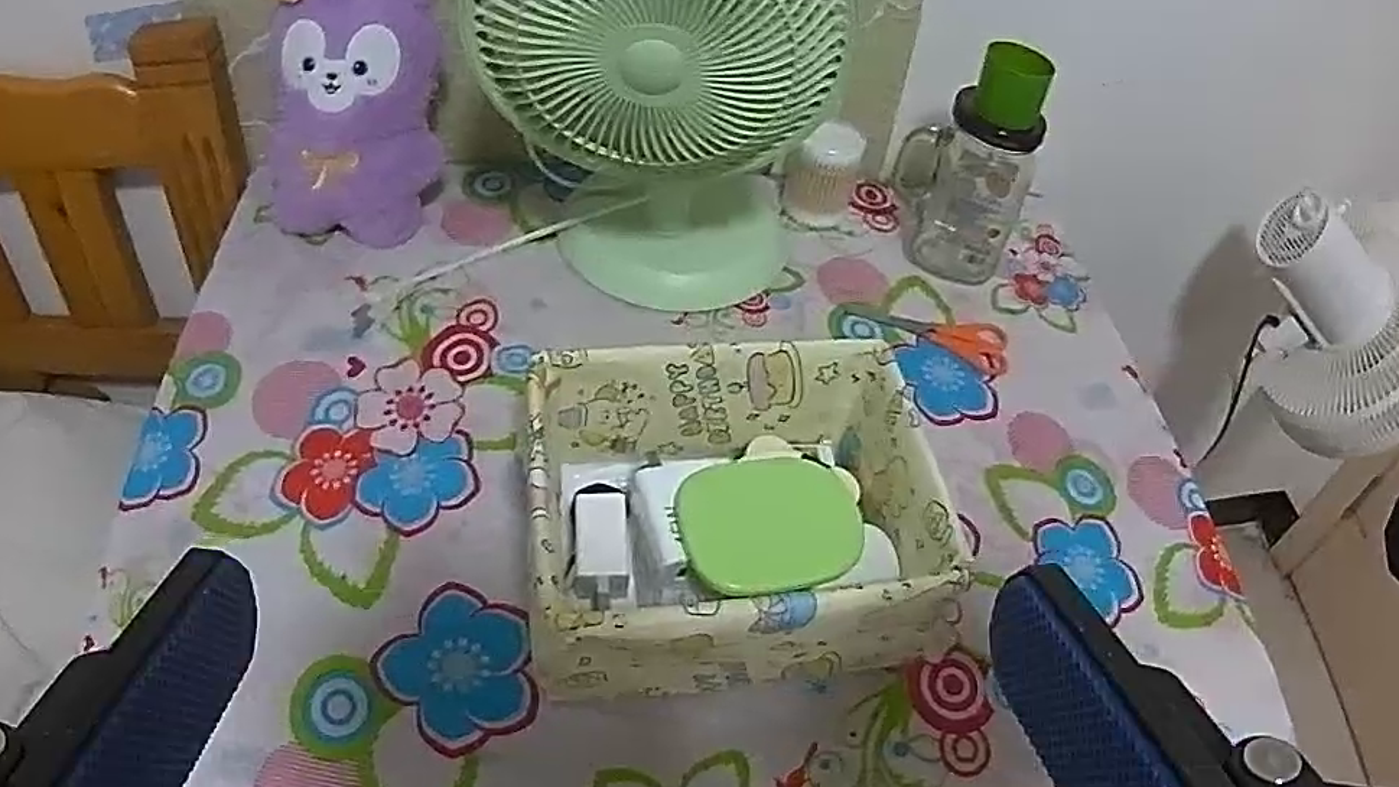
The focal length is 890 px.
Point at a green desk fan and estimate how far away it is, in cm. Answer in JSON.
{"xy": [659, 0], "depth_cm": 42.1}
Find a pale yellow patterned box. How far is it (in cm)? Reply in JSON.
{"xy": [706, 399], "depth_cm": 47.9}
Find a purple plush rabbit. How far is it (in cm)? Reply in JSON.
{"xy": [354, 158], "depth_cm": 60.6}
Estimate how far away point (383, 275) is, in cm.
63.0
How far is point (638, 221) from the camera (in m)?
0.654
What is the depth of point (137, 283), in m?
0.782
